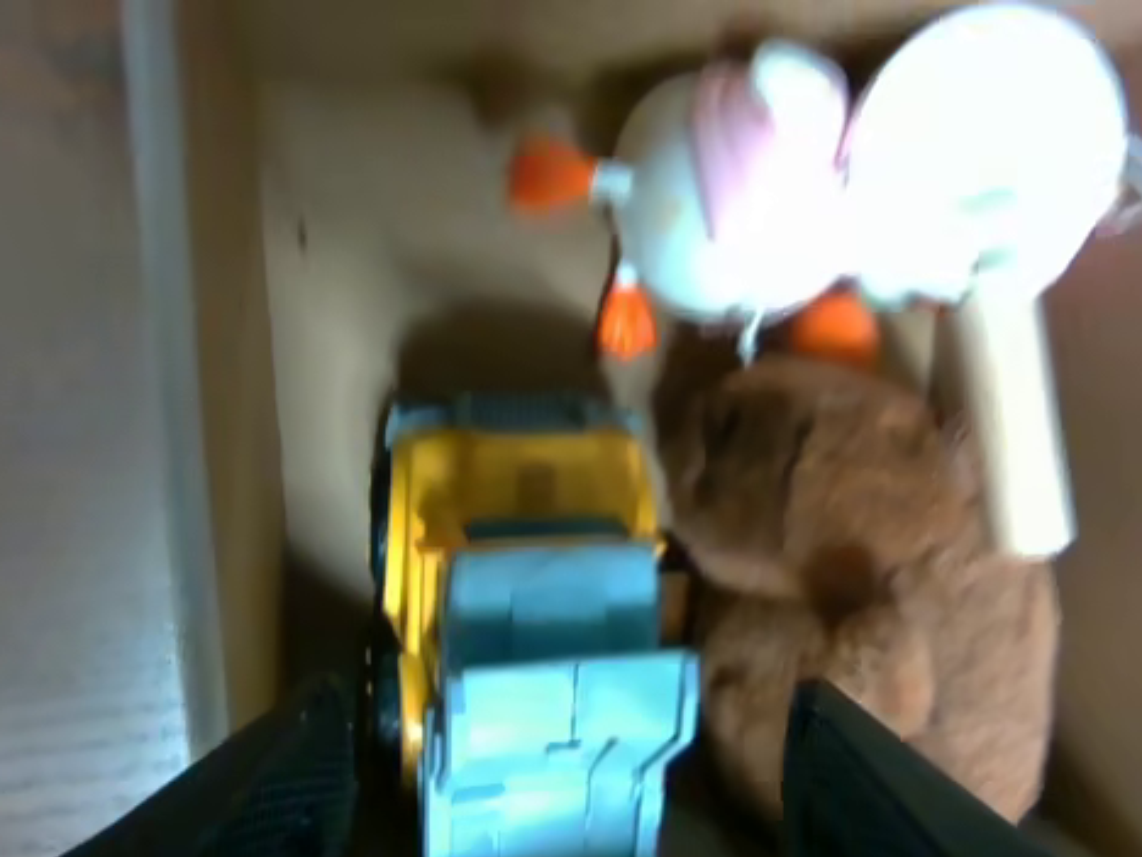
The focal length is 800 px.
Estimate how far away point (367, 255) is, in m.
0.185
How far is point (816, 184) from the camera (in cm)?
14.7
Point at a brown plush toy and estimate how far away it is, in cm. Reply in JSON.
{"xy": [879, 550], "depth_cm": 14.6}
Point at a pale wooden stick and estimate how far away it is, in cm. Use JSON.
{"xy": [1009, 428], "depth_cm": 14.7}
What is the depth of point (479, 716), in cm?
12.4
